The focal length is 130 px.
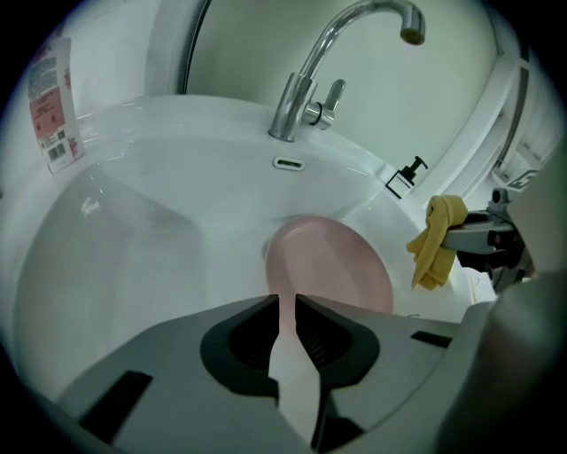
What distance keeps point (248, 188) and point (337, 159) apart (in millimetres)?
192

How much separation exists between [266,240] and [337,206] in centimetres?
18.6

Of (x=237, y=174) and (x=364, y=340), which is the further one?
(x=237, y=174)

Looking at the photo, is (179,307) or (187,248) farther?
(187,248)

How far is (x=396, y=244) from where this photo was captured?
296mm

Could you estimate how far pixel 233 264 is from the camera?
7.52 inches

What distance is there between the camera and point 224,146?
149 millimetres

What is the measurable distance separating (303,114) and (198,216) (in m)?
0.236

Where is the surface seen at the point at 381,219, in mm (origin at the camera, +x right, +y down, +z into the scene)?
(260, -22, 318)

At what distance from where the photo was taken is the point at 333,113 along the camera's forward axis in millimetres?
192

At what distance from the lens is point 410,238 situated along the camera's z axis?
10.94 inches

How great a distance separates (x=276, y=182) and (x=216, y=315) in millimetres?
194

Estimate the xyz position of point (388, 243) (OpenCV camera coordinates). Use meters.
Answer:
(0.276, 0.042, 0.306)

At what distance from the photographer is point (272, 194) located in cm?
22.1

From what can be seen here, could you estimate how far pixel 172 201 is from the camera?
0.163 metres

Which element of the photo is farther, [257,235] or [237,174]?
[257,235]

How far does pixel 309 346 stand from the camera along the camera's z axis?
78 mm

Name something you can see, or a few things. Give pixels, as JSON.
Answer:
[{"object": "plate", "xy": [332, 266]}, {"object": "cloth", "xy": [437, 239]}]
